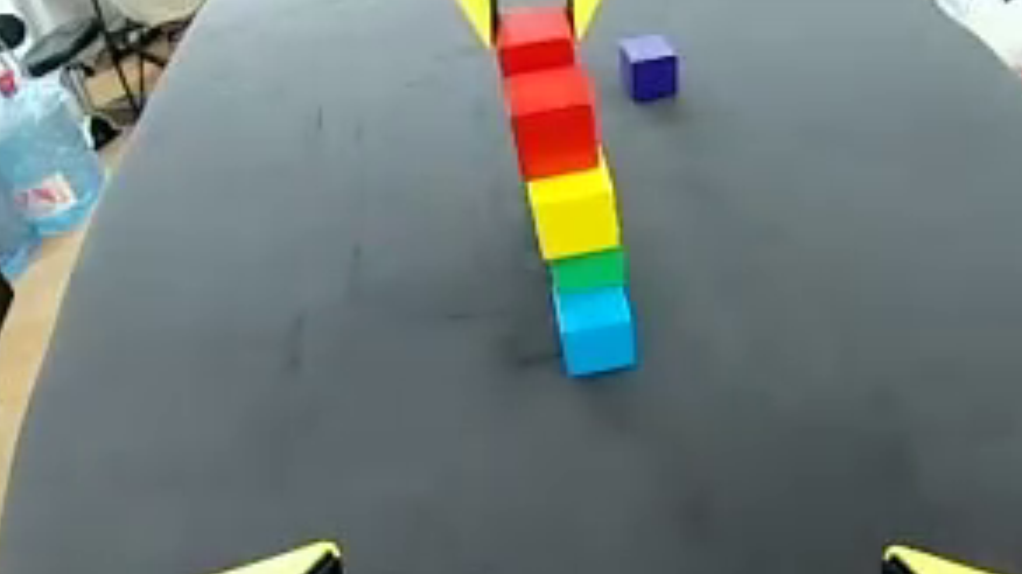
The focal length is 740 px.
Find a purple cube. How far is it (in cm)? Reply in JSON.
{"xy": [649, 61], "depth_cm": 44.8}
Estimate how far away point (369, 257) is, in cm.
38.9
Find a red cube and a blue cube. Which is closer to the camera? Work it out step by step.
Red cube: pixel (554, 106), depth ≈ 25.9 cm
Blue cube: pixel (593, 316), depth ≈ 30.8 cm
Comparison: 25.9 < 30.8
Closer to the camera: red cube
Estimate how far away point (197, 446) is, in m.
0.31
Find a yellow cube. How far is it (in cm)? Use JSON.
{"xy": [579, 222], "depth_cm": 27.7}
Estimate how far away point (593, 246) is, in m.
0.28
